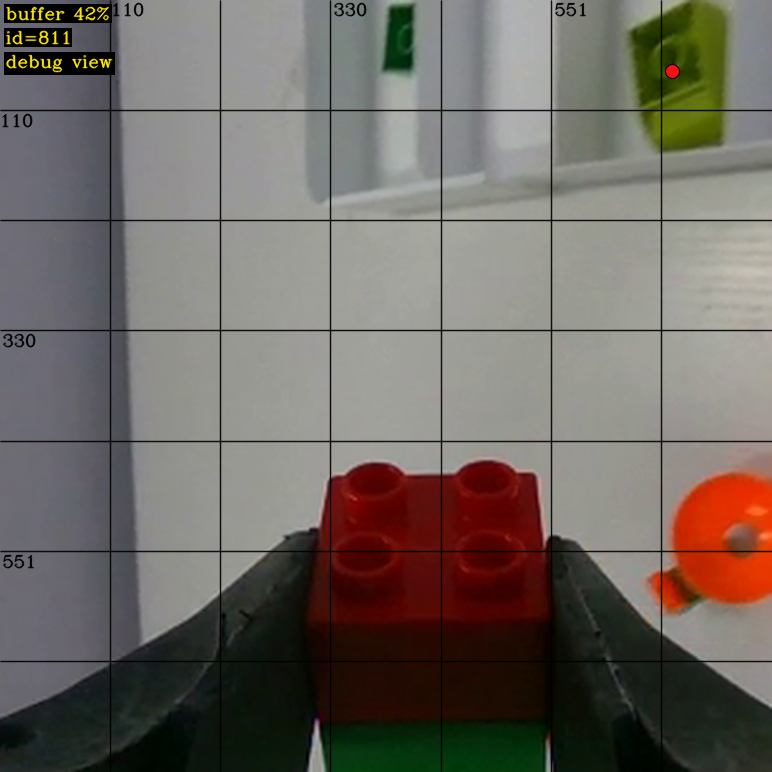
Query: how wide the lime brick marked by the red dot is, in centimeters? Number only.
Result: 3.5
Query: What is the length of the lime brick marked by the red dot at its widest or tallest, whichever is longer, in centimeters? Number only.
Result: 5.1
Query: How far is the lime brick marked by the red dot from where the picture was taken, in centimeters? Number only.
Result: 35.6
